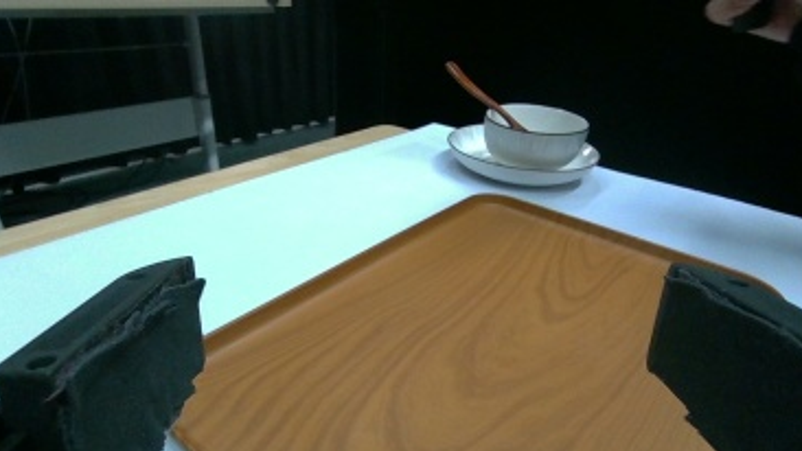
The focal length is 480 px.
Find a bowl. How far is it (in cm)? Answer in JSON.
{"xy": [544, 147], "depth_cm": 50.1}
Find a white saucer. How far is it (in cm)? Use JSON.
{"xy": [467, 139], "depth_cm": 60.0}
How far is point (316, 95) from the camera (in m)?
2.837
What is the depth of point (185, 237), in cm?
41.2
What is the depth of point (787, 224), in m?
0.489
